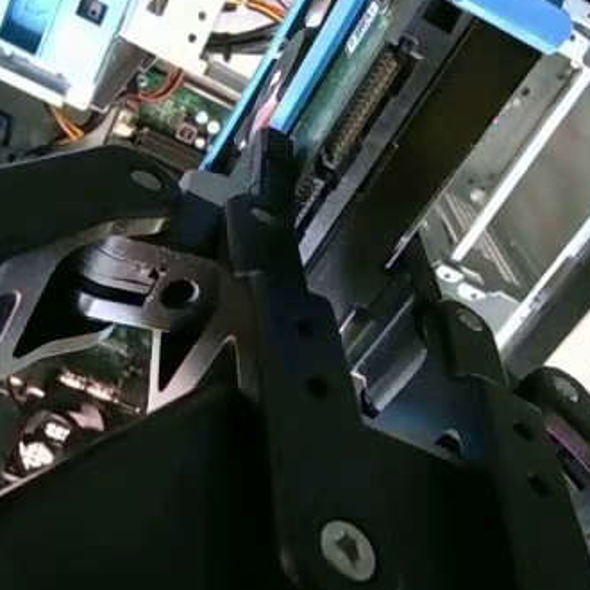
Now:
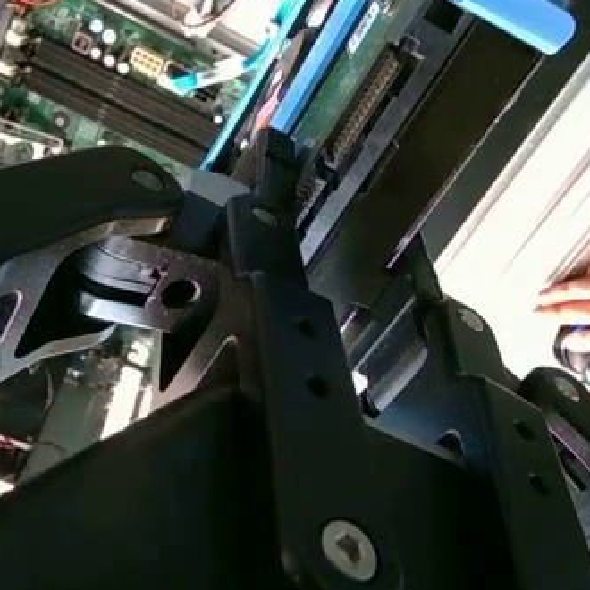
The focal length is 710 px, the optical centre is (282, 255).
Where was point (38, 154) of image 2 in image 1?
hidden
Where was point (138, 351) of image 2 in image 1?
hidden
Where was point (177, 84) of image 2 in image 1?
hidden
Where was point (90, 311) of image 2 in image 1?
on the gripper
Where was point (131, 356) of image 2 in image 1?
hidden
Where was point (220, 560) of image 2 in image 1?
on the gripper
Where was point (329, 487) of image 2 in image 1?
on the gripper
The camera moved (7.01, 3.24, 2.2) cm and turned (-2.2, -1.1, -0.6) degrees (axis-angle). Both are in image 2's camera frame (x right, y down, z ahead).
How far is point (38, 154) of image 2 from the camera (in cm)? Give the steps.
Match in image 1: hidden, so can't triangulate
Depth ≈ 46.1 cm
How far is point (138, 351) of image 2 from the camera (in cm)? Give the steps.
Match in image 1: hidden, so can't triangulate
Depth ≈ 55.2 cm
